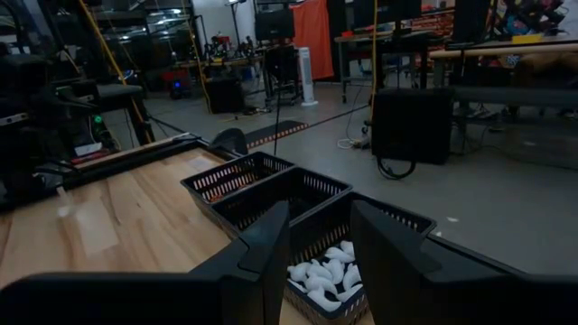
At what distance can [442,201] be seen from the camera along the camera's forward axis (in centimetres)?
178.0

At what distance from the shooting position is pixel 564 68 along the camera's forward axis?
6.679 ft

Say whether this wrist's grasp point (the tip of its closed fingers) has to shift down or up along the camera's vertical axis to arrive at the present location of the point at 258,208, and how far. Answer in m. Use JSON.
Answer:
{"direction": "down", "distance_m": 0.046}

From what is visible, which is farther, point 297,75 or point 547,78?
point 297,75

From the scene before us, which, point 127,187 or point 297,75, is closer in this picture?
point 127,187

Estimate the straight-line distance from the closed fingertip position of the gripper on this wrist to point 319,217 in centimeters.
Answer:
23.6

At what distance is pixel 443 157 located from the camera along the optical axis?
2142 millimetres

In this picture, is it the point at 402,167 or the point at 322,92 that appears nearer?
the point at 402,167

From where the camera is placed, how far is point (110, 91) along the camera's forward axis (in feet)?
3.424

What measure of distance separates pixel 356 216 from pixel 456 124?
8.508ft

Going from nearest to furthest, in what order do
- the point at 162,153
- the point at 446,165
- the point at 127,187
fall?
1. the point at 127,187
2. the point at 162,153
3. the point at 446,165

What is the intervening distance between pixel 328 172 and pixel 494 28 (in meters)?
1.612

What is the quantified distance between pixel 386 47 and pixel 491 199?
151.2 cm

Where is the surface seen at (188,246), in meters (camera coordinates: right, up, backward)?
(-0.138, -0.110, -0.387)

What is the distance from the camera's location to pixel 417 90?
212.6cm

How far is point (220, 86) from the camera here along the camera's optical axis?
13.376 ft

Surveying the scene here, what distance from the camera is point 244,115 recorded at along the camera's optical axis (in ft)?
13.428

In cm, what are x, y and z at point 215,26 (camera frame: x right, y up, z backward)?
(-119.6, 212.5, -453.3)

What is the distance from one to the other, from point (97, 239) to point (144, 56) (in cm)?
489.2

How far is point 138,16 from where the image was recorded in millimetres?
4399

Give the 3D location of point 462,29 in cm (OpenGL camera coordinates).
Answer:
(127.2, 100.3, -217.2)

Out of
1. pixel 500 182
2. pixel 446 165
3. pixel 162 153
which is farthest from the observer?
pixel 446 165

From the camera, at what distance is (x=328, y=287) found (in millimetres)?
285

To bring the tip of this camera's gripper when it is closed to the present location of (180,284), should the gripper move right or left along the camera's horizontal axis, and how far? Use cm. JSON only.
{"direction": "left", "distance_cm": 2.4}

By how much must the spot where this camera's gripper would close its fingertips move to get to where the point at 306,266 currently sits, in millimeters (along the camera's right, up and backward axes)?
(5, -92, -205)

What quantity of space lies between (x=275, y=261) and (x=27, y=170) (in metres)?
0.662

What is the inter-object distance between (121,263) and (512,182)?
220.2 centimetres
